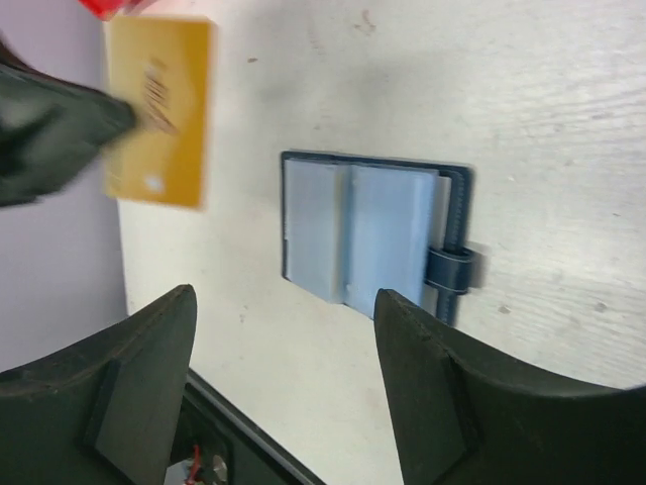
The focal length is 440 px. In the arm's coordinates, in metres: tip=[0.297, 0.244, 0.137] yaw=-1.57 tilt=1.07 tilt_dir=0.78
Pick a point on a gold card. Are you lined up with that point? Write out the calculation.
Gold card: pixel (157, 45)
Where the gripper would land if lowered vertically: (482, 245)
Error right in the image: about -0.090 m
Error up in the image: about 0.095 m
Image right, in the arm's axes = (cos(yaw), sin(yaw)) = (cos(-1.57), sin(-1.57)) = (0.001, -1.000)
Image up, in the arm's axes = (-sin(yaw), cos(yaw)) = (1.000, 0.001)
Move = error right * image right + error up * image up = -0.090 * (0.001, -1.000) + 0.095 * (1.000, 0.001) = (0.095, 0.090) m
Target = tip + move = (0.297, 0.244) + (0.095, 0.090) = (0.392, 0.334) m
Distance to move = sqrt(0.095^2 + 0.090^2) = 0.131 m
Lined up (within 0.02 m)? 0.131 >= 0.02, so no
